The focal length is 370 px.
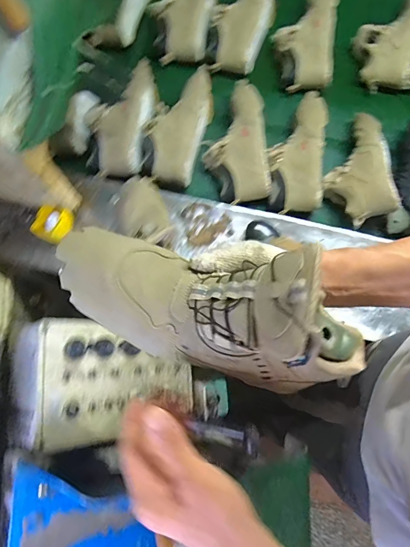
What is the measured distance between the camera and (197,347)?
34.3 centimetres

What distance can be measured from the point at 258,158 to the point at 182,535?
717 millimetres

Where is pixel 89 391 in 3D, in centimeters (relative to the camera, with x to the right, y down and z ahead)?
(-21.6, 22.2, 69.2)

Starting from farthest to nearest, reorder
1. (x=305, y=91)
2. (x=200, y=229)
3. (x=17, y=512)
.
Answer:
(x=305, y=91)
(x=200, y=229)
(x=17, y=512)

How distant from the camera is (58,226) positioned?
0.78m

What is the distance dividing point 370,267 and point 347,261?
0.02 m

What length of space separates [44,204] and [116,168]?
0.18m

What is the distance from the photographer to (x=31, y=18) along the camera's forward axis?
52.5cm

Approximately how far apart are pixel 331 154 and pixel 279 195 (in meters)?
0.25

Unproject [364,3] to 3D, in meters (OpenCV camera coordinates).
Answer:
(0.432, -0.731, 1.001)

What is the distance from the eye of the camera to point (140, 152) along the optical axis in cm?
83.4

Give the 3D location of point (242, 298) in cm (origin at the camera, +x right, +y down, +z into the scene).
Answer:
(3.1, 2.1, 30.8)

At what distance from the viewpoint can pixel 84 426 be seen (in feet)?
2.19

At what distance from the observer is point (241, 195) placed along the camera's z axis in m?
0.86

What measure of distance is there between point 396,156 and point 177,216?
0.53 m

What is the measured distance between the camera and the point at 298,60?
91.6cm

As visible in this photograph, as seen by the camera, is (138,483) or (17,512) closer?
(138,483)

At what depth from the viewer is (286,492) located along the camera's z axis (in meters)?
0.47

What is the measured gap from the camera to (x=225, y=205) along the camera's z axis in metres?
0.83

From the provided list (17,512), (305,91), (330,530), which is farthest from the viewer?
(330,530)

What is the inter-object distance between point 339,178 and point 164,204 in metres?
0.40

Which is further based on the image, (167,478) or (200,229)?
(200,229)

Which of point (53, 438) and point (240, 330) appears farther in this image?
point (53, 438)
